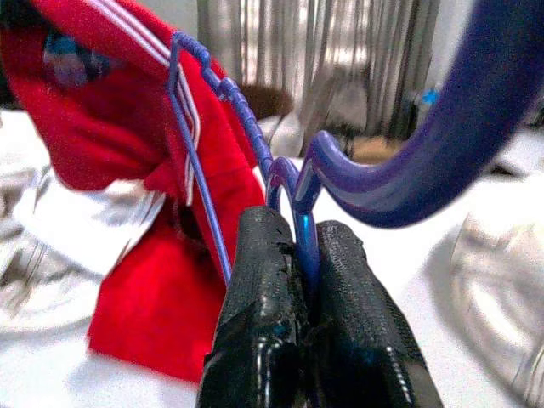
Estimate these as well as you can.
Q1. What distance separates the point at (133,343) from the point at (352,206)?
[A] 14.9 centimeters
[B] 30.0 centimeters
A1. [B]

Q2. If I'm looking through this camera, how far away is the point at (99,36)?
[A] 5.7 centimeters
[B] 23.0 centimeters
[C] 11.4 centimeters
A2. [B]

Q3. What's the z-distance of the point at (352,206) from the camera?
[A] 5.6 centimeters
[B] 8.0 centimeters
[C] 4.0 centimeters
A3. [A]

